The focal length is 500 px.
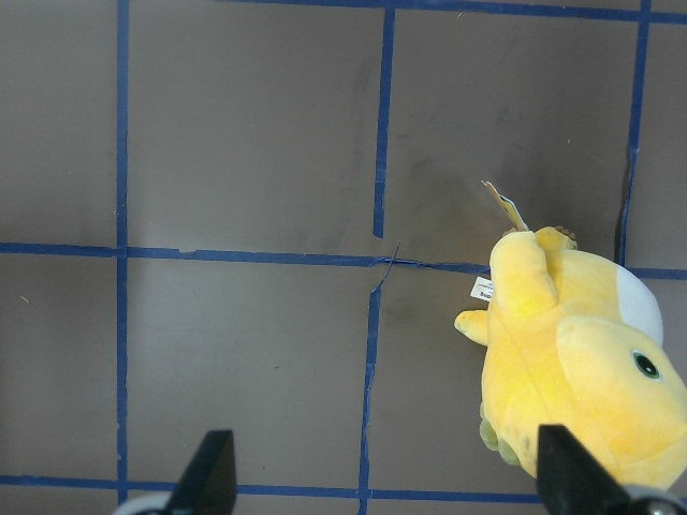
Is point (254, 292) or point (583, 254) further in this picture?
point (254, 292)

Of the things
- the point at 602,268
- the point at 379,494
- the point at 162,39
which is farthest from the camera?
the point at 379,494

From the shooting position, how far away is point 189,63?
1.504 ft

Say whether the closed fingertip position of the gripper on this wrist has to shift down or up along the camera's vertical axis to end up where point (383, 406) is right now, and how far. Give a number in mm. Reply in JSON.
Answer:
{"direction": "down", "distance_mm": 87}

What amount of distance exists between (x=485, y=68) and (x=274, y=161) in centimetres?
21.5

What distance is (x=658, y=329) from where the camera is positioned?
346 millimetres

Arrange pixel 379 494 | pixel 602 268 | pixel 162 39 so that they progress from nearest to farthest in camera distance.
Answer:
pixel 602 268 → pixel 162 39 → pixel 379 494

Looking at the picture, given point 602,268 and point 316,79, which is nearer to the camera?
point 602,268

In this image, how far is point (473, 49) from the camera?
46.0 centimetres

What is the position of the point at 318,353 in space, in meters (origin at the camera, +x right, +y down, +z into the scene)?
(-0.026, 0.092, 0.486)

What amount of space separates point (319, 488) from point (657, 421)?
33.2 cm

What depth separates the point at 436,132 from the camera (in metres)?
0.467

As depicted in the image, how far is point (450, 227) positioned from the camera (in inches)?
18.70

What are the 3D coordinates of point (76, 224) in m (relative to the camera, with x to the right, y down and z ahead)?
(-0.254, -0.033, 0.472)

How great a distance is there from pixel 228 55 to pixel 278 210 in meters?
0.149

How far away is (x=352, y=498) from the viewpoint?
1.640 feet

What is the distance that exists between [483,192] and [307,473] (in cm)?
32.6

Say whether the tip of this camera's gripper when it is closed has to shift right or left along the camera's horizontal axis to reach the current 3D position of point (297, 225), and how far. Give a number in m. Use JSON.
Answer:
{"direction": "left", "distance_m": 0.057}

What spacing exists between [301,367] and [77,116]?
1.037ft

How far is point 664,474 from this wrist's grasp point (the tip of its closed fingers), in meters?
0.215

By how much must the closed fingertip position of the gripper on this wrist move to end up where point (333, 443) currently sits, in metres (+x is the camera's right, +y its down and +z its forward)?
(-0.024, 0.125, 0.334)

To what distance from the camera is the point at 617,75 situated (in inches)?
18.23

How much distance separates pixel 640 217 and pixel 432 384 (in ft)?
0.841

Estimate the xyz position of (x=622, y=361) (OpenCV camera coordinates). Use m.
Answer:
(0.160, 0.059, 0.286)

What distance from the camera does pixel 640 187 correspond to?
1.551 feet

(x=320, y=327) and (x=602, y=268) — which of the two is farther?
(x=320, y=327)

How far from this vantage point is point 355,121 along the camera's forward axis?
46.5cm
